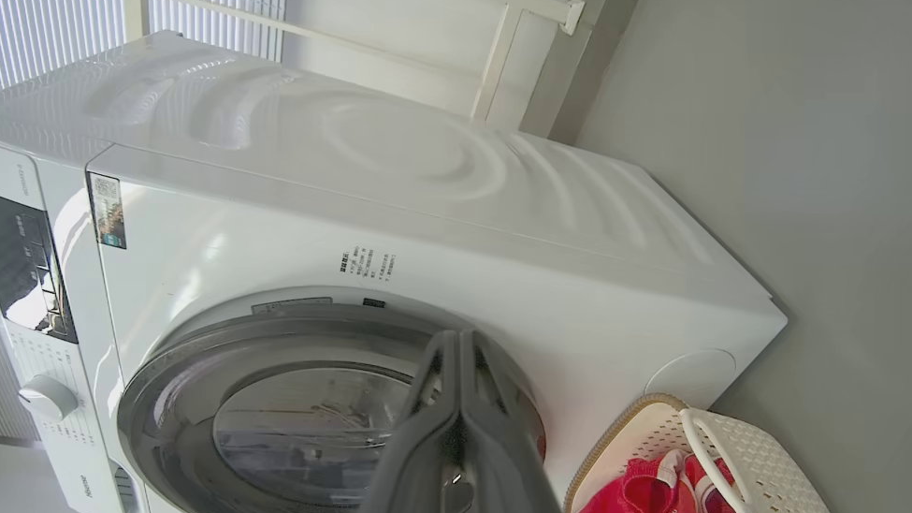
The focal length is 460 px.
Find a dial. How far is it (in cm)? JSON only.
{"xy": [47, 398], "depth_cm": 50.9}
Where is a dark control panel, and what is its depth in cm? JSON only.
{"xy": [21, 262], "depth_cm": 42.4}
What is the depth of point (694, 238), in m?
0.610
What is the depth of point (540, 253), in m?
0.461
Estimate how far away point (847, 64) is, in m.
0.504
